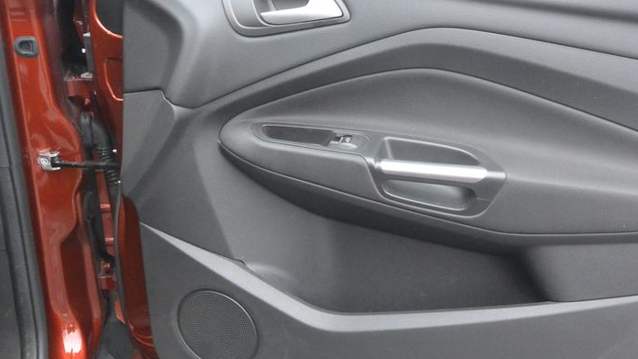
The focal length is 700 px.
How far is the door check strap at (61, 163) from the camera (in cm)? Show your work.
Opposite edges: (37, 162), (116, 162)
Actual size ≈ 13.0 cm
Size in the image = 116 − 37 = 79 px
Depth = focal length × actual size / size in the image = 700 × 13.0 / 79 = 115.2 cm
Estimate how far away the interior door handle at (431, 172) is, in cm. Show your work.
Opposite edges: (375, 168), (489, 176)
Actual size ≈ 14.0 cm
Size in the image = √((489 − 375)² + (176 − 168)²) = 114 px
Depth = focal length × actual size / size in the image = 700 × 14.0 / 114 = 86.0 cm
